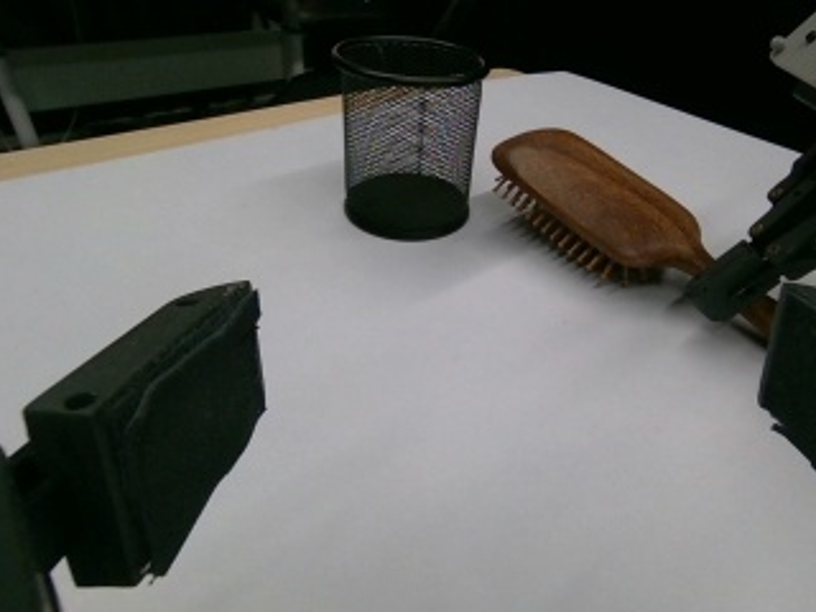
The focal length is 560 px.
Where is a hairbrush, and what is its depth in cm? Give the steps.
Location: (587, 192)
Edges: (566, 258), (627, 169)
Size in the image = sqrt((627 - 566)^2 + (258 - 169)^2) = 108 px
Actual size ≈ 6.6 cm
Distance = focal length * actual size / size in the image = 560 * 6.6 / 108 = 34.2 cm
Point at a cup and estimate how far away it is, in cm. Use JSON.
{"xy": [409, 136], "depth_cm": 30.5}
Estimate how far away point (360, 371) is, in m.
0.26
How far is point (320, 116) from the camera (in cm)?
54.2
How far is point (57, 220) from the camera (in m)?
0.32
